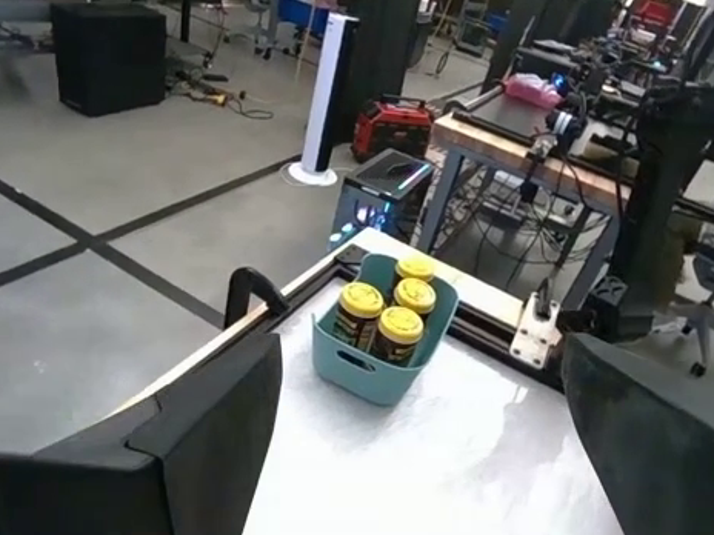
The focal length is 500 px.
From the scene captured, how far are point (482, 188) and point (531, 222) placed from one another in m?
0.332

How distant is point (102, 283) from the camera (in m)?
1.905

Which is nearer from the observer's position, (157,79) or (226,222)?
(226,222)

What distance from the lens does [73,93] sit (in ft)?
10.122

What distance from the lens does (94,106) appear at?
10.212ft

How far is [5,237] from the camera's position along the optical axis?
6.591 ft

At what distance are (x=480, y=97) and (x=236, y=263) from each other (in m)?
1.238

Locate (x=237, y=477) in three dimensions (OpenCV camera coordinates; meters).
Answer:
(-0.020, 0.035, 0.083)

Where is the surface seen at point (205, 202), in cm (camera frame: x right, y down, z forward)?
(-76.1, -32.9, 256.2)

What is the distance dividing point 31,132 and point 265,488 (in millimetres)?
2985

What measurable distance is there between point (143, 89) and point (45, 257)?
6.001 feet

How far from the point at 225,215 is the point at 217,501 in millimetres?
2508

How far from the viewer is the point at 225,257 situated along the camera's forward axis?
7.236 feet

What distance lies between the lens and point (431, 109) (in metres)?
3.444

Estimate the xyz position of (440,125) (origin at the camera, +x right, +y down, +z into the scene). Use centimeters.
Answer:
(28.7, -48.3, 168.5)

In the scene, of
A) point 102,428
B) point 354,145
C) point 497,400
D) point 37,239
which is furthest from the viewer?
point 354,145

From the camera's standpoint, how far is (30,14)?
3.022 metres

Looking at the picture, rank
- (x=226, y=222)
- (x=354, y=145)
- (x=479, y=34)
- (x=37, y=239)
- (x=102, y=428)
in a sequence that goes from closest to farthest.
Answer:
(x=102, y=428) → (x=37, y=239) → (x=226, y=222) → (x=354, y=145) → (x=479, y=34)

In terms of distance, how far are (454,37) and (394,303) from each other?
520.0 centimetres

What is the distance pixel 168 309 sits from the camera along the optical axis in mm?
1859

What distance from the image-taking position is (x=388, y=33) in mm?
3084

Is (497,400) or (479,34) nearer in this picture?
(497,400)

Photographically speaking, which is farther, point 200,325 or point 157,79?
point 157,79
